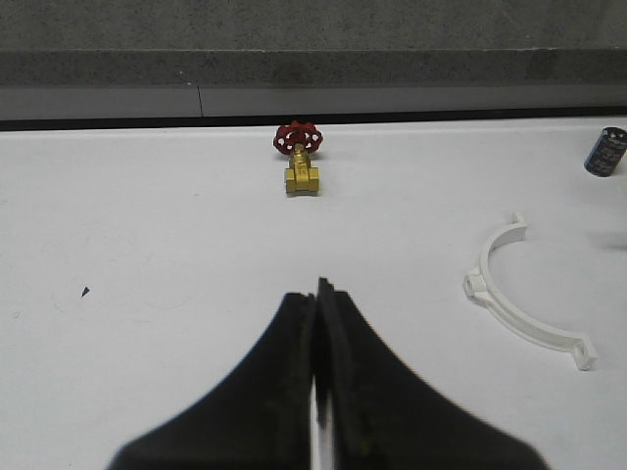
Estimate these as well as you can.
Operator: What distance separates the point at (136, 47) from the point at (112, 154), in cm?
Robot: 11.6 cm
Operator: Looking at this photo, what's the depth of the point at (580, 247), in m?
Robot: 0.446 m or so.
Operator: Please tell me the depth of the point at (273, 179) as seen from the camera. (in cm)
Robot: The camera is 50.4 cm from the point at (273, 179).
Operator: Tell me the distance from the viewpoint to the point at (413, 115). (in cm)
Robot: Maybe 58.9 cm.
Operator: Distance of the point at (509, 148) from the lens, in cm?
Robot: Somewhere near 55.1 cm.
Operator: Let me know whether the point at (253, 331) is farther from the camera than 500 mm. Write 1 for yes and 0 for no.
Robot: 0
